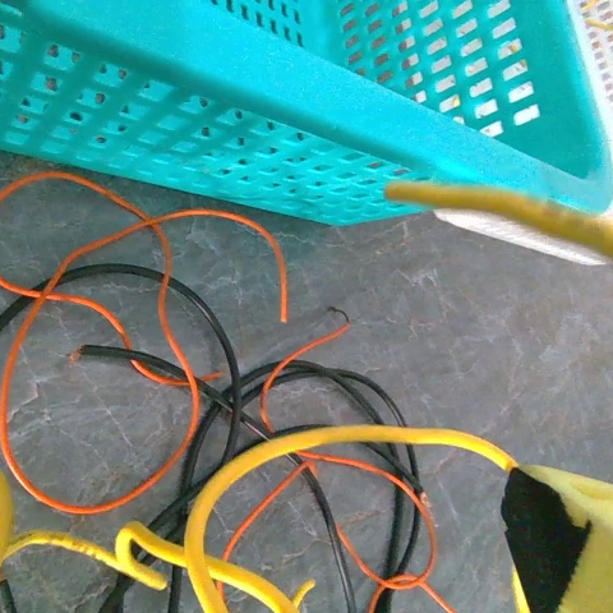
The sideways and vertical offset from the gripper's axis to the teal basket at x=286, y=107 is 0.5 centimetres right and 6.5 centimetres up.
